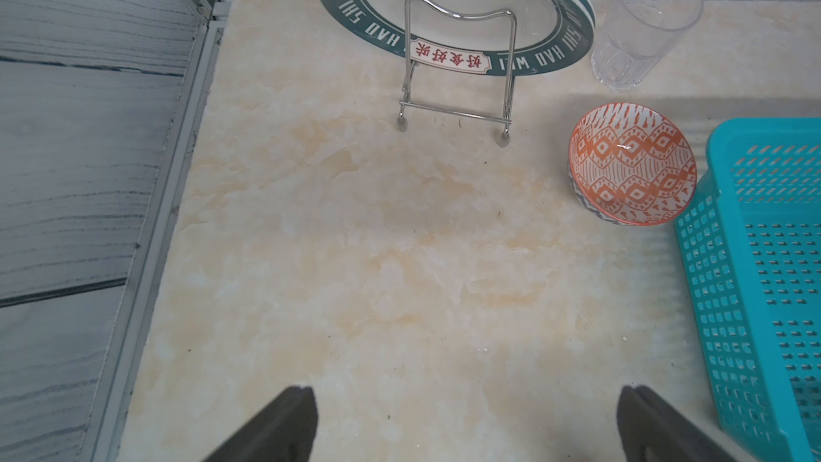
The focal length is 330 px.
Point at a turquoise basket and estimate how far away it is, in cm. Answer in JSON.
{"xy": [797, 224], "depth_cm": 34.0}
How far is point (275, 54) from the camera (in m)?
0.38
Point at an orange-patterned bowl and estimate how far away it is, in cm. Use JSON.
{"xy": [634, 173], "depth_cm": 33.9}
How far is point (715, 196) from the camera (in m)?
0.25
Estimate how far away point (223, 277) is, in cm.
30.3
